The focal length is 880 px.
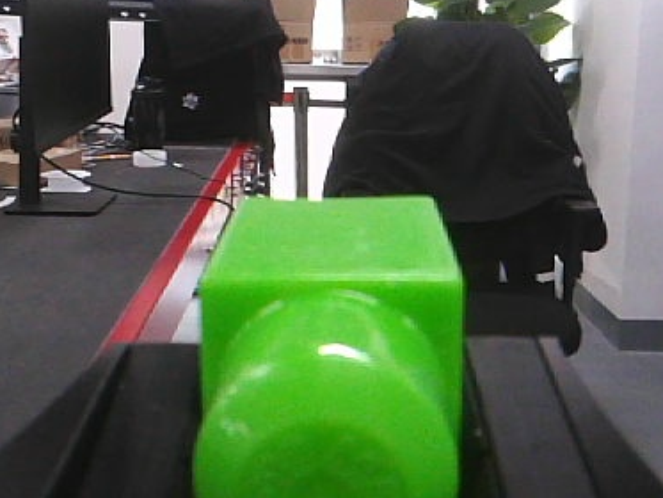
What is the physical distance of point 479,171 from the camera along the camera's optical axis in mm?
2235

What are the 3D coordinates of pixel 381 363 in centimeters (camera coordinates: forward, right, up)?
(8.7, 0.5, -1.1)

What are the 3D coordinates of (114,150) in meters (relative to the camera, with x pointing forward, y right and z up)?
(2.206, -0.553, 0.250)

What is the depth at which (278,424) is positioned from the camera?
0.083 meters

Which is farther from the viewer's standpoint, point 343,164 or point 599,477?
point 343,164

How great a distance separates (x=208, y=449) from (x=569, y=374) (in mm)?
43

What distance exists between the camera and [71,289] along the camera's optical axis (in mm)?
1190

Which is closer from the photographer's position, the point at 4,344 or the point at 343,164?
the point at 4,344

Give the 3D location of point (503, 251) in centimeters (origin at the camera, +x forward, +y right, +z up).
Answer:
(224.6, 43.6, -0.5)

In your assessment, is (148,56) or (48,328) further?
(148,56)

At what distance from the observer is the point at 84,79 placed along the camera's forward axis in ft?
5.426

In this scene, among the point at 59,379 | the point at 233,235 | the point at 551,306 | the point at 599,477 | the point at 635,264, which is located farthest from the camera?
the point at 635,264

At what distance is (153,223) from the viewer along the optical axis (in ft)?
5.110

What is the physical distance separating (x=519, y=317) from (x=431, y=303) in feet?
6.376

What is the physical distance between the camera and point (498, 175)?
2229mm

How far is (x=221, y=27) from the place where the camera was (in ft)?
7.375

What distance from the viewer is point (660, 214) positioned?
279.0 centimetres

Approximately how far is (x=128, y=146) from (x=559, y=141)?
1.100 m

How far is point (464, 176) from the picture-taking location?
87.87 inches

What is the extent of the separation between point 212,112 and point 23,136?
1019 millimetres

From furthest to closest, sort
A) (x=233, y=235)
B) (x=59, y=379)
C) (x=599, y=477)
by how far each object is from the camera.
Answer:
(x=59, y=379)
(x=233, y=235)
(x=599, y=477)

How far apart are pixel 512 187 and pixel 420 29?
479 mm
